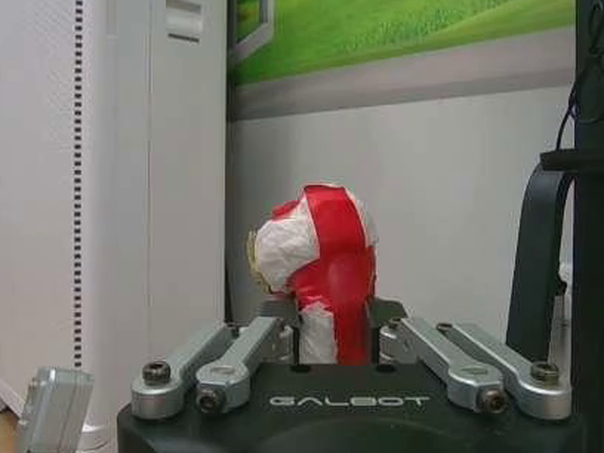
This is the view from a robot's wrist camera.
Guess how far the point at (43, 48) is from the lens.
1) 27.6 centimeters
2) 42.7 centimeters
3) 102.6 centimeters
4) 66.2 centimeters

3)

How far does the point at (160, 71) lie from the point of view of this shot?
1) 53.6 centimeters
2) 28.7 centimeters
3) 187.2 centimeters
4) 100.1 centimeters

4)

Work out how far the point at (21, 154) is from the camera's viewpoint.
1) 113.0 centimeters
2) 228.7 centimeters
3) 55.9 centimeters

1)

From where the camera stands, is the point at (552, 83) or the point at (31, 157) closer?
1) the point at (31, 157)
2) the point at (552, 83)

2)

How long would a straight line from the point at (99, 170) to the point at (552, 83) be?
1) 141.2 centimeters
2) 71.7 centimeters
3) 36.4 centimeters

2)

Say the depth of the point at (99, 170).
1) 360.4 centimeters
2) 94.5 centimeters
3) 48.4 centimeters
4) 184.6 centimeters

2)

